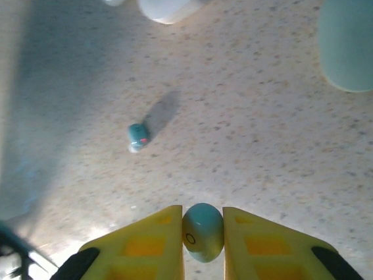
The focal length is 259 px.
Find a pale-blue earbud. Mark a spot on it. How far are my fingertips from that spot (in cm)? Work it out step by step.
Where the fingertips would meet: at (203, 220), depth ≈ 9.3 cm
Pale-blue earbud: at (203, 234), depth ≈ 8.3 cm
Forward = object depth − fingertip depth = 8.3 − 9.3 = -1.0 cm
Right of the fingertips ≈ 0.0 cm
Down from the fingertips ≈ 0.1 cm
Straight-line distance = √(forward² + right² + down²) = √((-1.0)² + 0.0² + 0.1²) = 1.0 cm
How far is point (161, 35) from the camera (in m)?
0.222
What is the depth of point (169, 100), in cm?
22.4
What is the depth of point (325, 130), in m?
0.168
